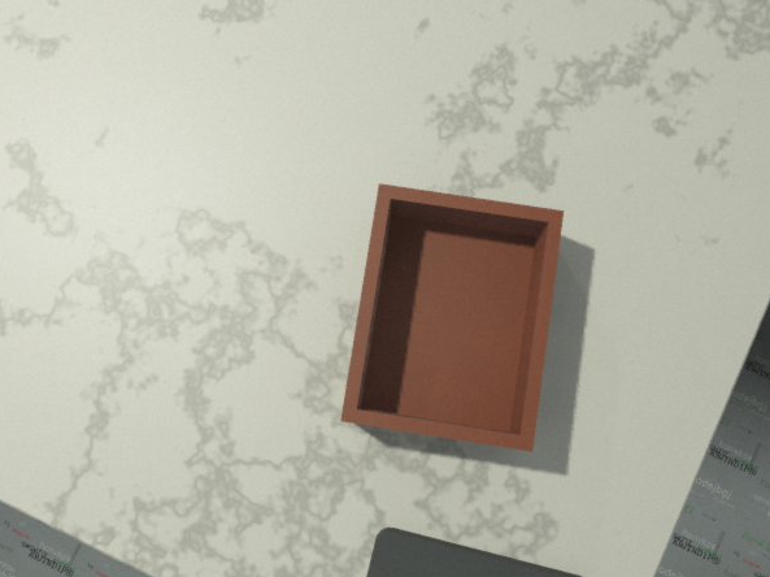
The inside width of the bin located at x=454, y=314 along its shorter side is 0.100 m.
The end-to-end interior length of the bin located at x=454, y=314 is 0.133 m.
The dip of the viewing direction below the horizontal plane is 81 deg.
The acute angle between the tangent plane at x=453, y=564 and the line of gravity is 90 deg.
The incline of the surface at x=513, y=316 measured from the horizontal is 0 deg.
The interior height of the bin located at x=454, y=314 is 0.041 m.
